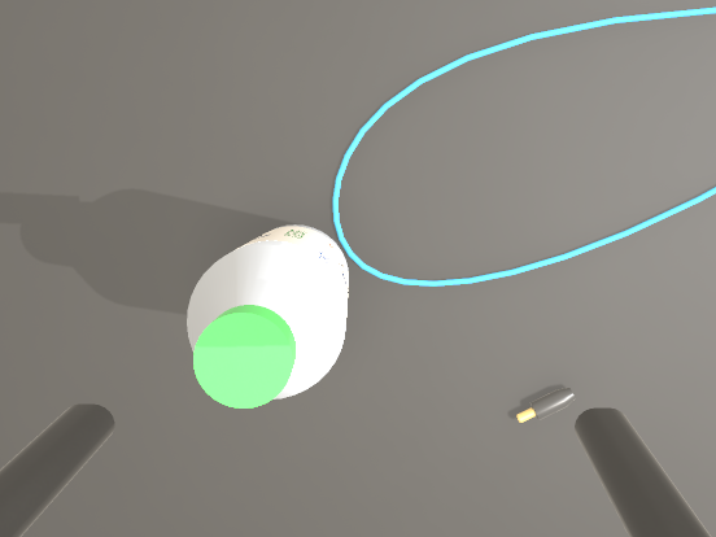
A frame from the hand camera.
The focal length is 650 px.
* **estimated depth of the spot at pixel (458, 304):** 381 mm.
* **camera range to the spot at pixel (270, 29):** 360 mm.
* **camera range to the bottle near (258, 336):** 201 mm.
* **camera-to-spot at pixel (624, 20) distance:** 357 mm.
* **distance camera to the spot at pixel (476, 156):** 370 mm.
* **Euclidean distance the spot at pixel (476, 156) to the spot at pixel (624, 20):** 111 mm.
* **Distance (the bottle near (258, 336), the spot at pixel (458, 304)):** 201 mm.
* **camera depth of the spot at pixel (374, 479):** 394 mm.
